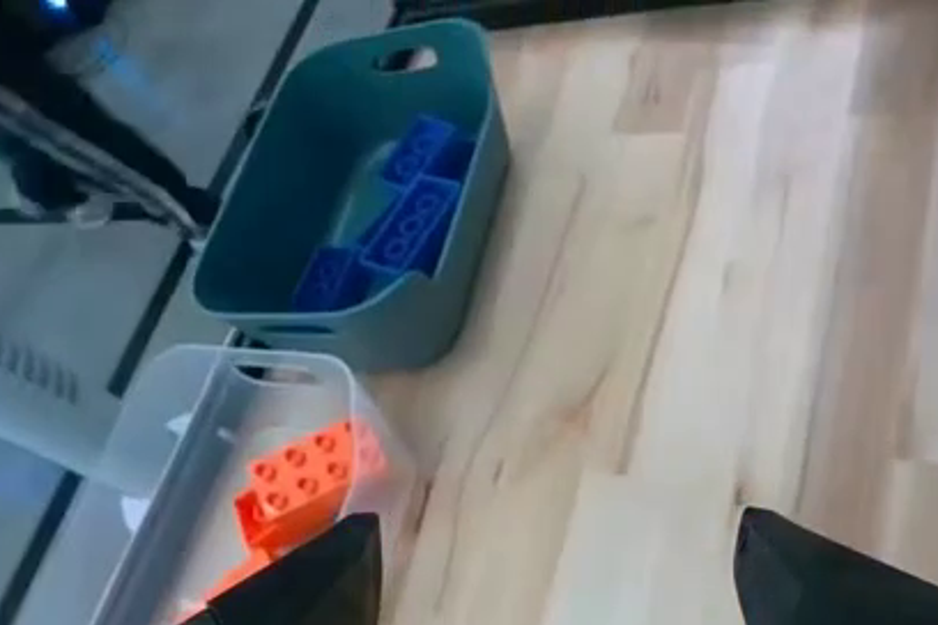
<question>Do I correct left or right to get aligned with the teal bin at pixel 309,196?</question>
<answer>left</answer>
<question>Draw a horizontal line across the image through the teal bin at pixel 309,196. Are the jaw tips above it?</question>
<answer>Nope.</answer>
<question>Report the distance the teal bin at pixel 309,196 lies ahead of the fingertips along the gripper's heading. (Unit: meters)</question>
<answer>0.419</answer>
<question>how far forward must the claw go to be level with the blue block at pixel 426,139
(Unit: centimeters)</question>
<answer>39.5</answer>
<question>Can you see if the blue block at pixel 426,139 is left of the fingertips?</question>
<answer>Yep.</answer>
